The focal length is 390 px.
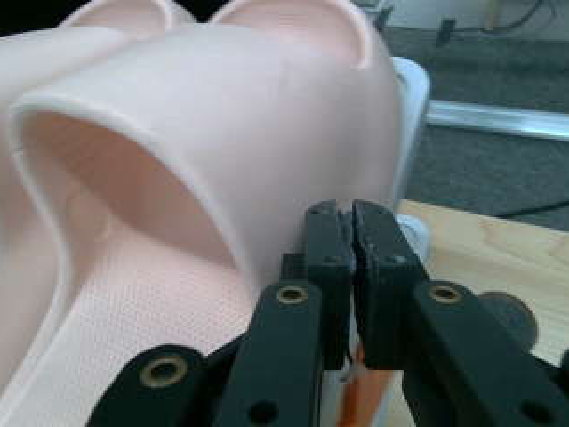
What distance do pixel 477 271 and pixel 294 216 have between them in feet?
0.780

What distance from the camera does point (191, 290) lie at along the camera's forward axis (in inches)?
6.52

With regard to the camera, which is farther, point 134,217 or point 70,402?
point 134,217

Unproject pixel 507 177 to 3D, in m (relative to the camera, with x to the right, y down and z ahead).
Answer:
(0.592, -0.097, 0.979)

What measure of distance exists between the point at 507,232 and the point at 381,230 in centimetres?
25.6

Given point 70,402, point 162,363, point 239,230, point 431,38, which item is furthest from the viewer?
point 431,38

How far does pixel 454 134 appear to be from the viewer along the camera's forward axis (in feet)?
3.595

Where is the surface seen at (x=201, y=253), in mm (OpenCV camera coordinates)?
(-36, 18, 173)

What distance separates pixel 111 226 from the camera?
0.177 m

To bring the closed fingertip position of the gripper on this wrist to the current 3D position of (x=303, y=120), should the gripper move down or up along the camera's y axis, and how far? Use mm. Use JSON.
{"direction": "up", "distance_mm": 33}

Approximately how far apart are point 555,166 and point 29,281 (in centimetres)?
113.9

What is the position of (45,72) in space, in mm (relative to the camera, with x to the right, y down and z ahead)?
(-93, -56, 158)

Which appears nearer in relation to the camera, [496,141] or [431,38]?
[496,141]

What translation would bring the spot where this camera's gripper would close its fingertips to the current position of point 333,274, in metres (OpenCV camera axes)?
(-0.008, 0.006, -0.034)

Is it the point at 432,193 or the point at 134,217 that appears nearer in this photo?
the point at 134,217

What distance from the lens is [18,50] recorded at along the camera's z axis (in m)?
0.159

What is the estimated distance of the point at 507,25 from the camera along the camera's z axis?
123.4 cm

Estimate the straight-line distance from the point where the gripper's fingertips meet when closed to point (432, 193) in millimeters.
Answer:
996

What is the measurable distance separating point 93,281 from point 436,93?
1.232 m

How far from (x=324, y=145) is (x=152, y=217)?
97 millimetres

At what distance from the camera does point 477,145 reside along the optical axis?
105.3 cm

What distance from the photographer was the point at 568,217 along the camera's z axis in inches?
34.66

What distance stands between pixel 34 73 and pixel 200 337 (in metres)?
0.120

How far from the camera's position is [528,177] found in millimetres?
960

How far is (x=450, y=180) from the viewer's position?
1027 mm

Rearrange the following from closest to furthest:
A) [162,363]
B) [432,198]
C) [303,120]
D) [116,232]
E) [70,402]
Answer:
1. [162,363]
2. [303,120]
3. [70,402]
4. [116,232]
5. [432,198]

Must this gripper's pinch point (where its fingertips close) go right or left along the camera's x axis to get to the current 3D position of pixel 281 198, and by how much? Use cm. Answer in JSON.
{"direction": "left", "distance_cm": 1.8}
